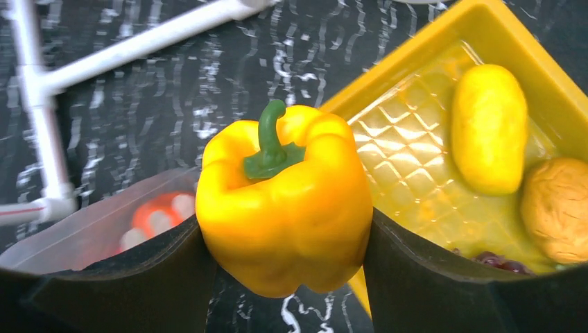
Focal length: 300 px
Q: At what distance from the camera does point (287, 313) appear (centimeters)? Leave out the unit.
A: 36.4
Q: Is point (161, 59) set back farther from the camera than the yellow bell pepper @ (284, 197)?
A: Yes
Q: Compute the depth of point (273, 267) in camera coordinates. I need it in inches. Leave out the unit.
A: 4.6
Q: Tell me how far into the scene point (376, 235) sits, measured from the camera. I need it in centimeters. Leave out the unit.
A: 11.2
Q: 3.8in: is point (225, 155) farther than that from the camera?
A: Yes
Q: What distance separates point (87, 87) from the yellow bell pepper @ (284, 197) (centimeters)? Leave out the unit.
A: 48.6
